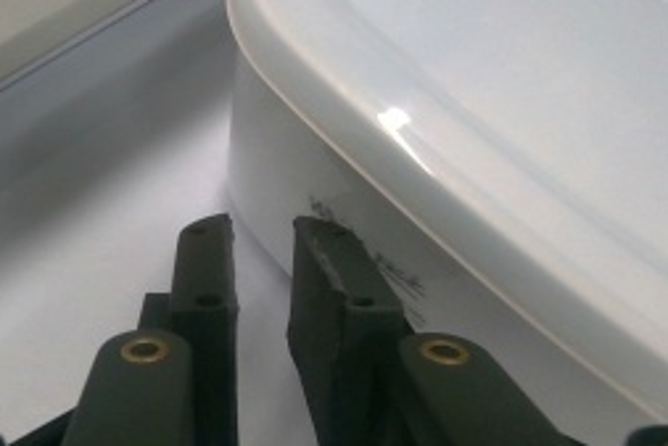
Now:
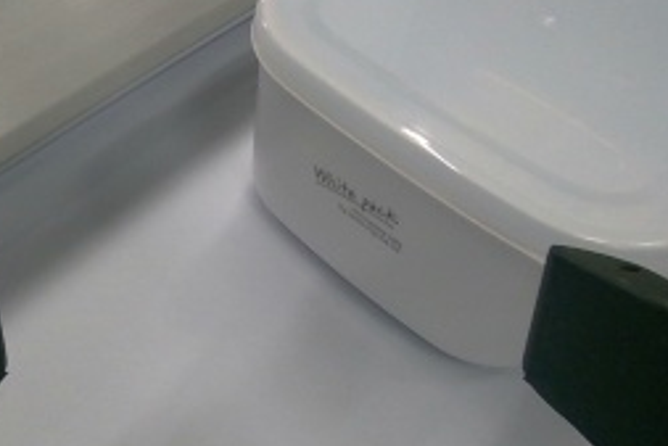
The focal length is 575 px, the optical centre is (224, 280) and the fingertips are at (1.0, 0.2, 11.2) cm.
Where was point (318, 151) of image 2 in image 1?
[315, 178]
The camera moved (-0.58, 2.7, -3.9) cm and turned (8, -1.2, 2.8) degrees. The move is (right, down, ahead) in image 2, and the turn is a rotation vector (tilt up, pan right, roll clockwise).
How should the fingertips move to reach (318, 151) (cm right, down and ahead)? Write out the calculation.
Match in image 1: (315, 178)
Lens distortion: small
Corrected for the turn = (315, 178) rotated by (-8, 1.2, -2.8) degrees = (323, 255)
Parallax in y = 255 - 151 = 104 px
Pixels from centre = 255 - 280 = -25 px
Depth = (focal length * move down - pixels from centre * move ahead) / parallax = (575 * 2.7 - (-25) * (-3.9)) / 104 = (1552.5 - 97.5) / 104 = 1455 / 104 = 14.0 cm
Right of the camera = (x - centre x) * depth / focal length = (318 - 224) * 14.0 / 575 = 2.3 cm
Down from the camera = (y - centre y) * depth / focal length = (151 - 280) * 14.0 / 575 = -3.1 cm
Offset = (right, down, depth) - fingertips = (2.3, -3.1, 14.0) - (1.0, 0.2, 11.2) = (1.3, -3.3, 2.8) cm
Between the fingers? no
